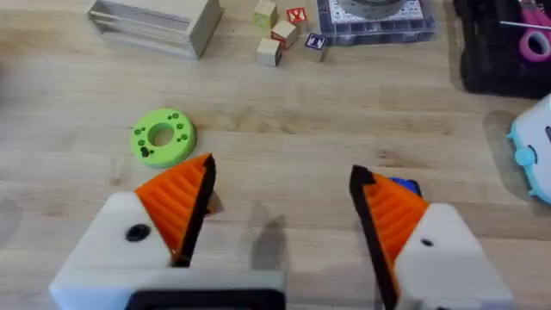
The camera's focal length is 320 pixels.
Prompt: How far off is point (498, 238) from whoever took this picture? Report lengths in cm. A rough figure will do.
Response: The camera is 40 centimeters from point (498, 238).

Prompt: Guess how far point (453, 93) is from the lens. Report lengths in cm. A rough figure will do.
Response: The camera is 49 centimeters from point (453, 93).

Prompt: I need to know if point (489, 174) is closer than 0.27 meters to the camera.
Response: No

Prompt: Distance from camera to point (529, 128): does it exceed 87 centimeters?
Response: No

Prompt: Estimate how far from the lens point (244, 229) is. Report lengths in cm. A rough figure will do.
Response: Its depth is about 41 centimeters.

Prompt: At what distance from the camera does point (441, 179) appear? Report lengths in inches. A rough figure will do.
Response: About 17 inches.

